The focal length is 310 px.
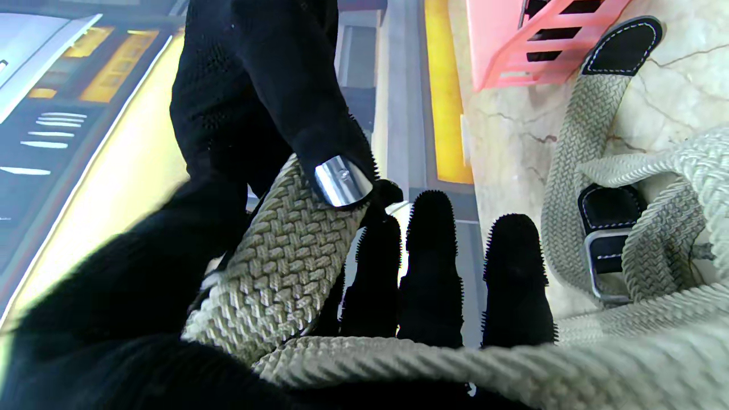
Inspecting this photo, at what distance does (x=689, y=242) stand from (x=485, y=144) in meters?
0.354

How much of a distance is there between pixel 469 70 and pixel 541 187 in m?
0.356

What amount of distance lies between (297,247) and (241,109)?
0.069 meters

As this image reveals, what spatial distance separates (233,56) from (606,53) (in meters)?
0.220

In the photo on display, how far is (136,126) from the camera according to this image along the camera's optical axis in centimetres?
55.0

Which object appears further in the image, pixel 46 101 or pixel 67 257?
pixel 46 101

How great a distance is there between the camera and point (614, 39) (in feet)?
0.606

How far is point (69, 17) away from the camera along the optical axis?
0.708 meters

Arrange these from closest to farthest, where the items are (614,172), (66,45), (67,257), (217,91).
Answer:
1. (217,91)
2. (614,172)
3. (67,257)
4. (66,45)

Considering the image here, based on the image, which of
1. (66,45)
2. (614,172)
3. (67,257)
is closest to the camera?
(614,172)

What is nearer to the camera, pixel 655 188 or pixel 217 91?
pixel 217 91

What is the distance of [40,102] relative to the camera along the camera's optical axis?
56.5 cm

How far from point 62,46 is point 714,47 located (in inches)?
38.88

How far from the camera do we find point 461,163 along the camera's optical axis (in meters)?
0.562

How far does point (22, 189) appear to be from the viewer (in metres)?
0.473

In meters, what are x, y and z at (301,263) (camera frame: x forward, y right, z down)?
(0.100, -0.017, 0.015)

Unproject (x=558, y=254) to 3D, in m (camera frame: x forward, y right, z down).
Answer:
(0.227, 0.149, 0.028)

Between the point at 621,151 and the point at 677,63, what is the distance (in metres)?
0.058

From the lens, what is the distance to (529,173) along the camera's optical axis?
34.6cm

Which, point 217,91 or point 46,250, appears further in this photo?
point 46,250

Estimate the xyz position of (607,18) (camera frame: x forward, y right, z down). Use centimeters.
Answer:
(21.3, 17.4, -13.7)

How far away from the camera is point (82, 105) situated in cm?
56.8

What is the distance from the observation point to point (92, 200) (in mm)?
472
